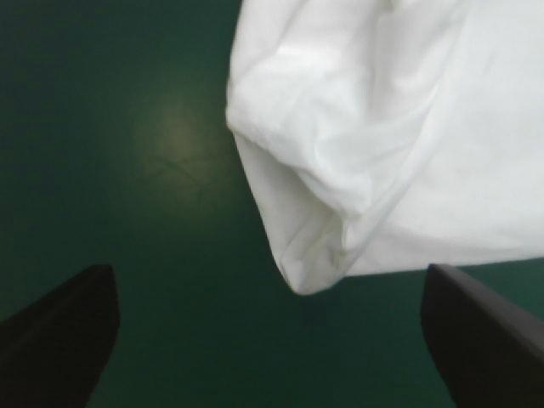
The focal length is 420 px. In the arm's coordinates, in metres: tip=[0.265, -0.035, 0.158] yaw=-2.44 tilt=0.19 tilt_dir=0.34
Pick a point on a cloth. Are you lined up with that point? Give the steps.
Cloth: at (386, 119)
Going straight down, the gripper lands at: (301, 201)
Offset right in the picture ≈ 0.036 m
Offset up in the picture ≈ 0.039 m
Picture right, in the arm's axes = (cos(yaw), sin(yaw)) = (cos(-2.44), sin(-2.44)) = (-0.764, -0.645)
Picture up, in the arm's axes = (-sin(yaw), cos(yaw)) = (0.645, -0.764)
Move = offset right · picture right + offset up · picture up = 0.036 · (-0.764, -0.645) + 0.039 · (0.645, -0.764) = (-0.002, -0.053) m
Goal = tip + move = (0.265, -0.035) + (-0.002, -0.053) = (0.263, -0.088) m
Distance to move = √((-0.002)² + (-0.053)²) = 0.053 m
Lined up (within 0.02 m)? 0.053 ≥ 0.02, so no
